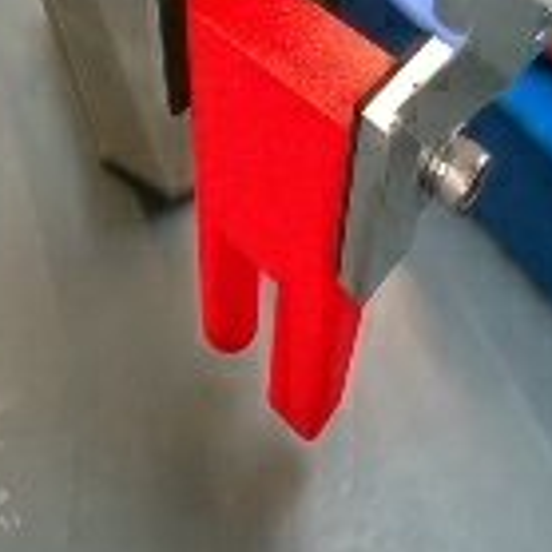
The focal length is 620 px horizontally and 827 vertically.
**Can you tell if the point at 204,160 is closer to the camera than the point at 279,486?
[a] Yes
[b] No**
a

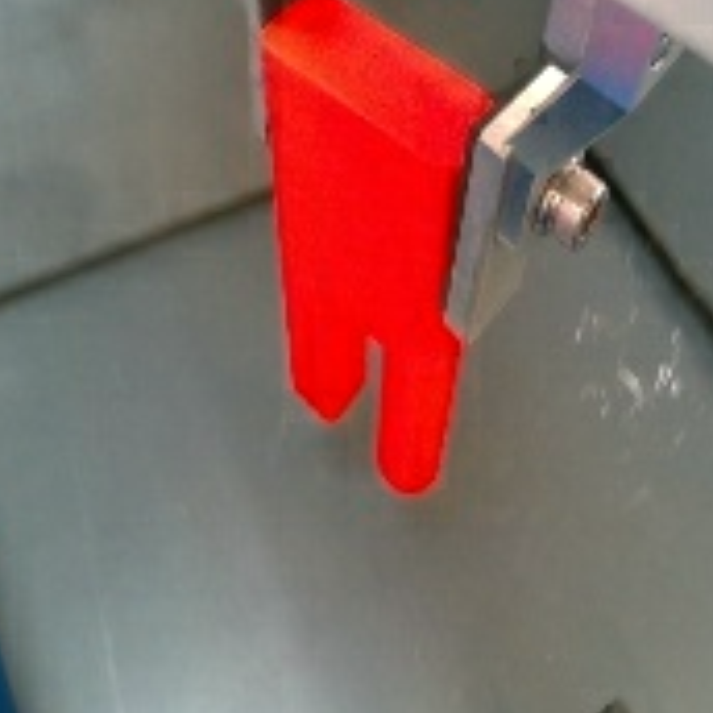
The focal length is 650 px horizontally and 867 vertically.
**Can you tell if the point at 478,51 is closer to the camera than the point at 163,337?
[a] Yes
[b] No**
b

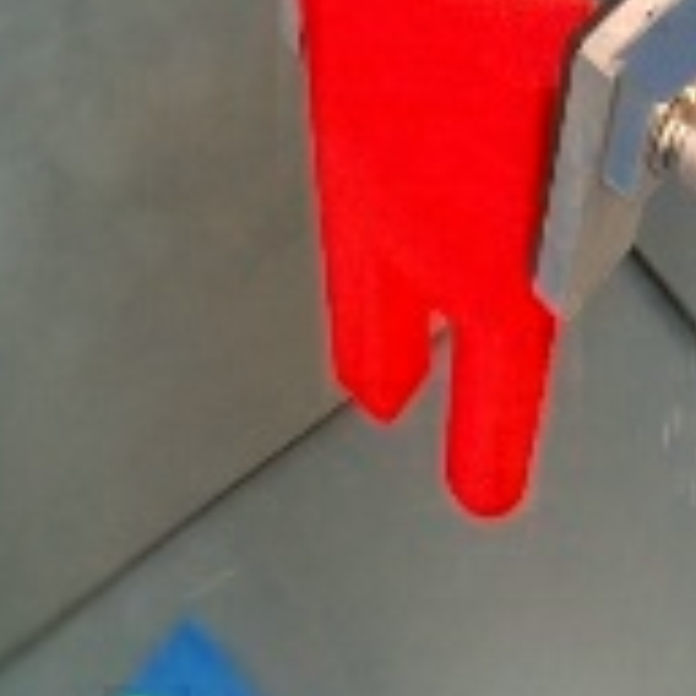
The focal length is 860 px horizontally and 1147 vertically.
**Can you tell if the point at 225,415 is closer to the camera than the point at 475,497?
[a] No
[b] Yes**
a

